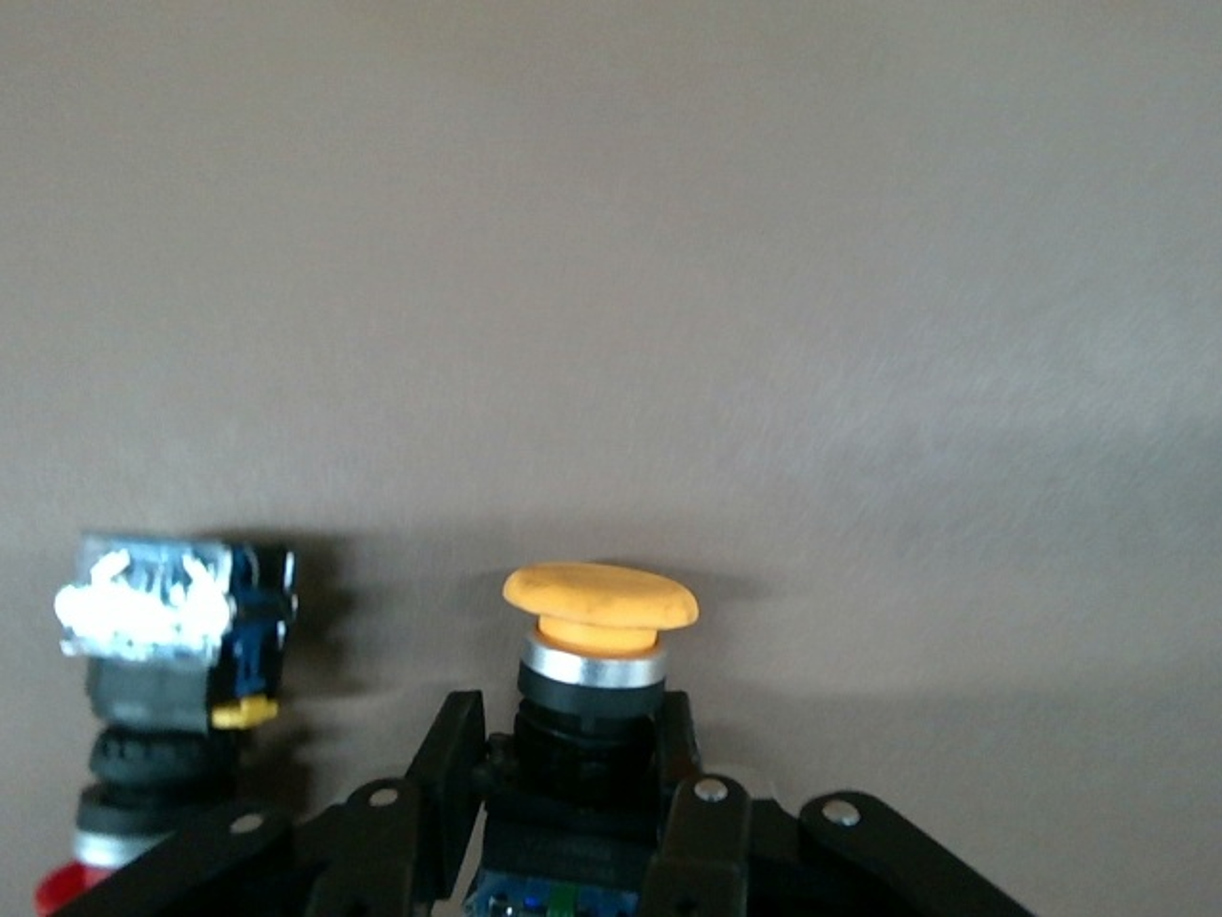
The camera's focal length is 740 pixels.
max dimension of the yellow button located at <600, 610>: 1.4 inches
